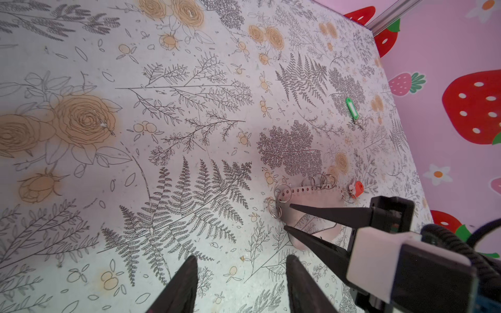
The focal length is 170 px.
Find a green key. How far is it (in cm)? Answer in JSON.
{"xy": [352, 107], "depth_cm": 38.4}
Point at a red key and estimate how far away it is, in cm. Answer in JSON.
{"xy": [359, 188], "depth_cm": 33.8}
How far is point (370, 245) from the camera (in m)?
0.10
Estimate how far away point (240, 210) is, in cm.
20.4
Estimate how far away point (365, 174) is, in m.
0.37
